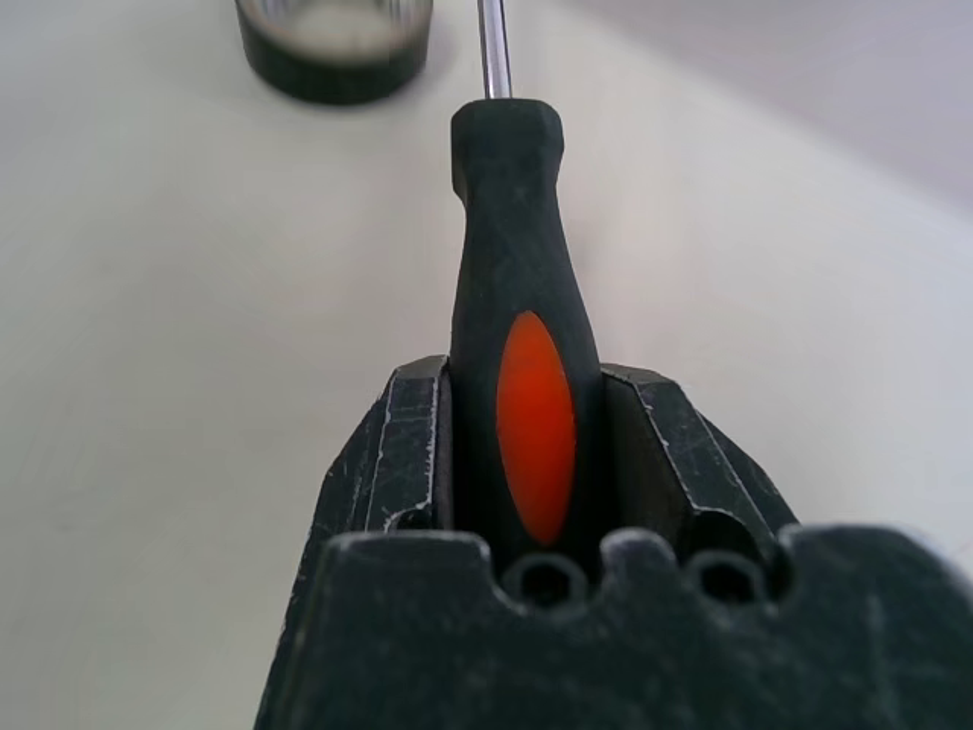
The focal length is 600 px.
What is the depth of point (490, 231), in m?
0.096
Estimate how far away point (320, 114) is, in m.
0.161
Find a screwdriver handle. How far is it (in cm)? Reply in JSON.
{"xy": [532, 482], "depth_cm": 7.6}
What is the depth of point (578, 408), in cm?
8.1
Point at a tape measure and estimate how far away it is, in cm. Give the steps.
Position in the image: (323, 52)
Opposite edges: (245, 52), (426, 52)
Size in pixels = 426 - 245 = 181 px
Actual size ≈ 5.0 cm
Depth = focal length × actual size / size in pixels = 600 × 5.0 / 181 = 16.6 cm
